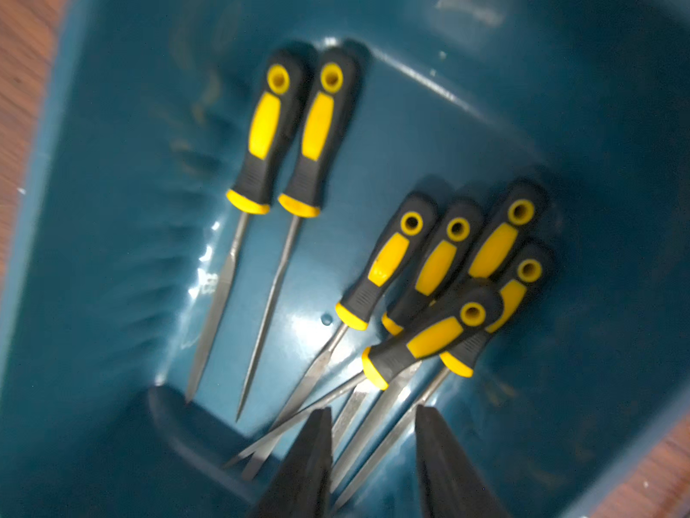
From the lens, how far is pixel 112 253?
11.1 cm

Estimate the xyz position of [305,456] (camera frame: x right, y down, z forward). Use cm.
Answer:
(-0.9, 4.3, 6.8)

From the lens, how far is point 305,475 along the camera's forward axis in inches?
2.47

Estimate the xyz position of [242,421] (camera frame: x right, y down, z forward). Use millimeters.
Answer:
(-57, 85, 165)

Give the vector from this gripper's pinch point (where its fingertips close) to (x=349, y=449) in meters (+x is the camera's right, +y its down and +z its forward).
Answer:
(-0.001, 0.044, 0.061)

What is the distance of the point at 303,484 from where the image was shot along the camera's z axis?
0.061m

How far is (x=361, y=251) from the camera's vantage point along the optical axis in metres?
0.139

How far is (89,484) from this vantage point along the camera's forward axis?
0.443ft

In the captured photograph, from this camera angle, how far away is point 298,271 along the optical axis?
145 millimetres

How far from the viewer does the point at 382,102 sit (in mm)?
125

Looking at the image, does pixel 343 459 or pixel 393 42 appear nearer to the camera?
pixel 393 42

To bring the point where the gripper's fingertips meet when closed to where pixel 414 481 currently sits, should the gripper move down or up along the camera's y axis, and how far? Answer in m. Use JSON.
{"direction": "down", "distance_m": 0.052}

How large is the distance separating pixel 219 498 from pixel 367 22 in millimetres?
221

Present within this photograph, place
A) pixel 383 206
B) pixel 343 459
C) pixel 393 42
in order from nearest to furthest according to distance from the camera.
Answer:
1. pixel 393 42
2. pixel 383 206
3. pixel 343 459

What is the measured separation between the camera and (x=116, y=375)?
140 millimetres

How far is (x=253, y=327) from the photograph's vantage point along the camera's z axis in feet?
0.506

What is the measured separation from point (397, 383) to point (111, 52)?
0.154m

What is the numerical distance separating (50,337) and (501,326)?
0.169 m

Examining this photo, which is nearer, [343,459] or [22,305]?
[22,305]

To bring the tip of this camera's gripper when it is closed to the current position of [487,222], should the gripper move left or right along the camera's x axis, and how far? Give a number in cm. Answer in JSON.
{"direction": "right", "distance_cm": 5.5}

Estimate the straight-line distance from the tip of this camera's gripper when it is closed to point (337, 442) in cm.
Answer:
7.4

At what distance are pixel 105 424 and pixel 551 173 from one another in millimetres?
226

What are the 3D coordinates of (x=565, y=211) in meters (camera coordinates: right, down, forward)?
(0.089, -0.018, 0.113)

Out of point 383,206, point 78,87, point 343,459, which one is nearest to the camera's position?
point 78,87

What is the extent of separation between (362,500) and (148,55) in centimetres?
20.4

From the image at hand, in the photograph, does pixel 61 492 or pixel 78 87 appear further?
pixel 61 492

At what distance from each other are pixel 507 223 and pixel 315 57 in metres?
0.101
